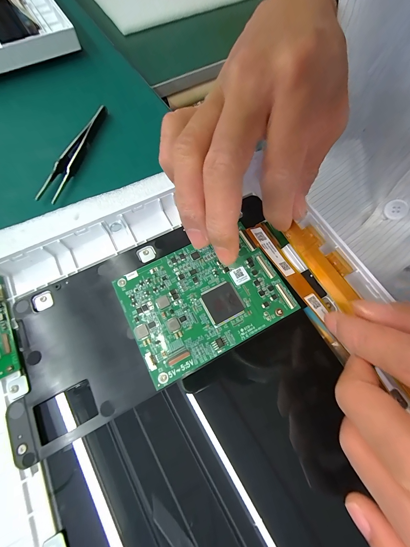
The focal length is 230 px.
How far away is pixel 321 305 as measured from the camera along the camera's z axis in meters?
0.142

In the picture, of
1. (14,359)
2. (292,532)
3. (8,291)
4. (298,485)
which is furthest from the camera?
(298,485)

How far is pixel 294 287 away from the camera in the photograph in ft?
0.481

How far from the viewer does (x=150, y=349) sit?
0.432 feet

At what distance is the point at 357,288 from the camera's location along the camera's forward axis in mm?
148

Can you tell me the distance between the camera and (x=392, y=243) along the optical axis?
0.743ft

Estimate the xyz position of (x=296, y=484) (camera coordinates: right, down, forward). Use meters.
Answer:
(0.493, 1.135, 1.255)

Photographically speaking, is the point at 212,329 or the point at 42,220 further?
the point at 42,220

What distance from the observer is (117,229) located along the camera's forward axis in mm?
170

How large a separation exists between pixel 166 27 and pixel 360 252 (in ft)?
1.479

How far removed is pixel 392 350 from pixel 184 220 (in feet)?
0.351

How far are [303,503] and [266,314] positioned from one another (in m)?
1.644

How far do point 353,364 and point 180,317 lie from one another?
8.9cm

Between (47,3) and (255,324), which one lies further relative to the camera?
(47,3)

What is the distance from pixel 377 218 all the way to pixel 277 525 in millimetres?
1556

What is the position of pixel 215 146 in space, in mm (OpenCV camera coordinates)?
(5, -57, 105)

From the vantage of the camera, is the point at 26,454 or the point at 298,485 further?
the point at 298,485

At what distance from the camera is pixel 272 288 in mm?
145

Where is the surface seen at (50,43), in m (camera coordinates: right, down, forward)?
(-0.163, -0.242, 0.246)

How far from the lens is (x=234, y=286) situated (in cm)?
14.6

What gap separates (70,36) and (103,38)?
85 millimetres

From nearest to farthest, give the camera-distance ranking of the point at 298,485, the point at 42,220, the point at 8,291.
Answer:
1. the point at 8,291
2. the point at 42,220
3. the point at 298,485

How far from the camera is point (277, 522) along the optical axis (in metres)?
1.136
